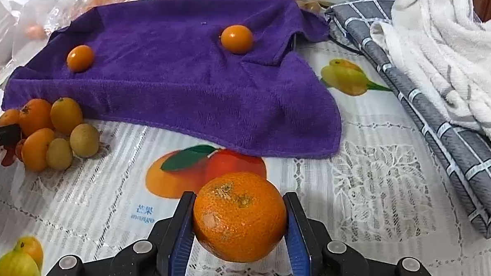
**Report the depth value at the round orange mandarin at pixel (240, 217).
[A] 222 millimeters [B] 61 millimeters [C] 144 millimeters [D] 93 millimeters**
[D]

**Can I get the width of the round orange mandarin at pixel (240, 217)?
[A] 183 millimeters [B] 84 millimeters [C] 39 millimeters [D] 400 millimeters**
[C]

